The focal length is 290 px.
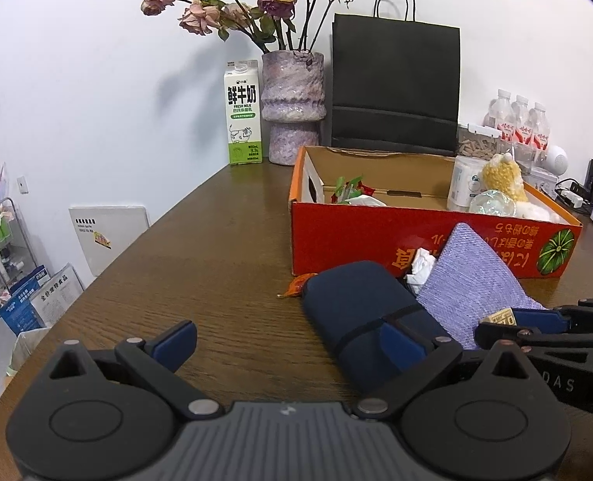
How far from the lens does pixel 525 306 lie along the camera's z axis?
19.0cm

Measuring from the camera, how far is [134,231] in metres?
0.89

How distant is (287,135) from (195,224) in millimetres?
304

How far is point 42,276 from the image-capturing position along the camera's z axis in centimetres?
106.2

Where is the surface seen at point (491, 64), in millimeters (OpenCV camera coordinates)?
(474, -433, 484)

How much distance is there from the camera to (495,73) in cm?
49.3

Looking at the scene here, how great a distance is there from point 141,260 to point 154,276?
43 millimetres

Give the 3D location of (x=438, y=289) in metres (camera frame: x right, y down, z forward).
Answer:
(0.109, 0.037, 0.200)

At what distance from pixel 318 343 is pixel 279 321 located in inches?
1.41

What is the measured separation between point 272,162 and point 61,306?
118.7 cm

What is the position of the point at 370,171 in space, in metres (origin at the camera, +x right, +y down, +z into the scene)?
(0.114, -0.108, 0.430)

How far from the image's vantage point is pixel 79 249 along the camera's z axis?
1004 millimetres

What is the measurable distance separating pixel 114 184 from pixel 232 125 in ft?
1.75

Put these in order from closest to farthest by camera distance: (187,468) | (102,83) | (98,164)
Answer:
(187,468), (102,83), (98,164)

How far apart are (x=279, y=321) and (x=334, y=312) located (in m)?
0.05

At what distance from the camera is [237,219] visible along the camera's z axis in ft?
1.21

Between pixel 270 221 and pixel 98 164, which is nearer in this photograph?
pixel 270 221

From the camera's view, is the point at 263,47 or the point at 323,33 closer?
the point at 263,47

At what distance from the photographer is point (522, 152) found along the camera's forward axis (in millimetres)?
514

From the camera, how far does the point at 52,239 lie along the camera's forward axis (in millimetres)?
1017

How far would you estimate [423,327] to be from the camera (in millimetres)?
164

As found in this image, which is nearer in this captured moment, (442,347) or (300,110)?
(442,347)

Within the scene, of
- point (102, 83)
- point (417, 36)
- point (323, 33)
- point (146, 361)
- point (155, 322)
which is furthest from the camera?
point (102, 83)
